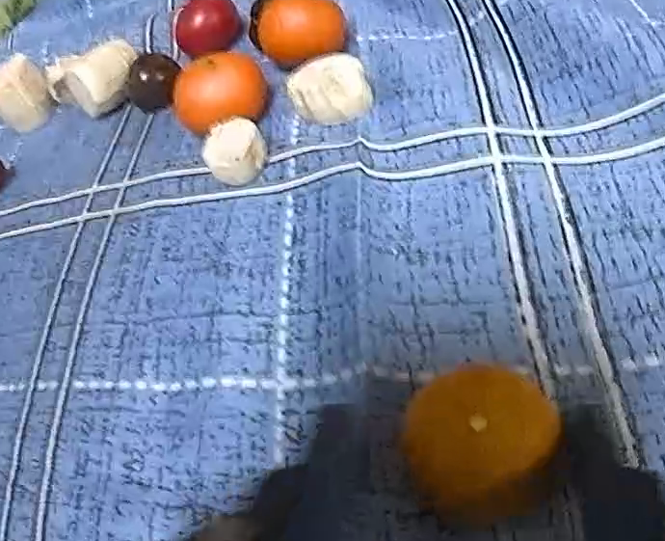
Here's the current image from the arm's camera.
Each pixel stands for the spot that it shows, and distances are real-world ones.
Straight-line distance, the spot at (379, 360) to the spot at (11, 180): 20.5 cm.
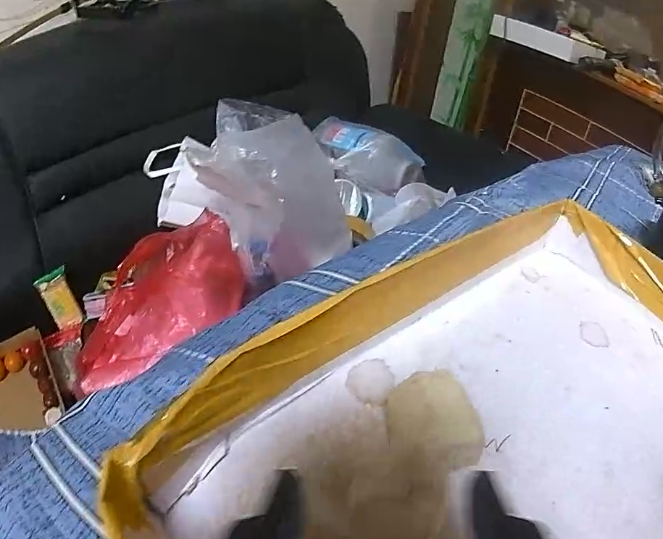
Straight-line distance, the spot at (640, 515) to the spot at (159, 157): 81.0 cm.
